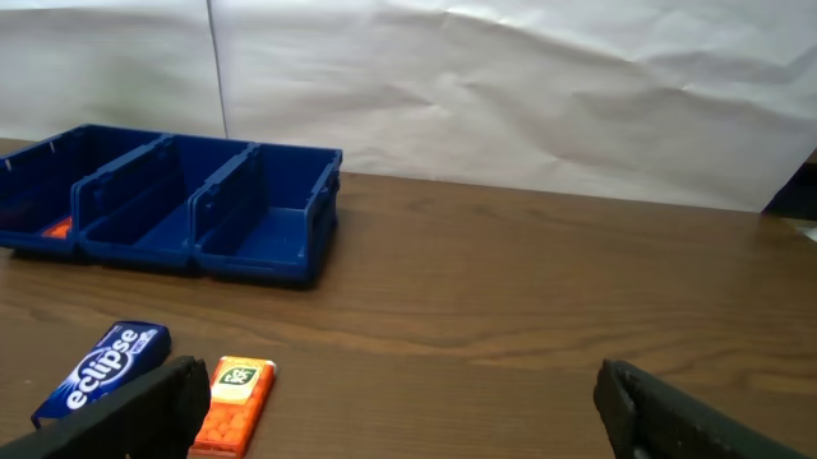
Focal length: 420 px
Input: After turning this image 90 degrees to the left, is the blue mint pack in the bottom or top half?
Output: bottom
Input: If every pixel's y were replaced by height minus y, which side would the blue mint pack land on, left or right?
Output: left
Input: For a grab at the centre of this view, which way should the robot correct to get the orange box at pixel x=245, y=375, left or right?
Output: left
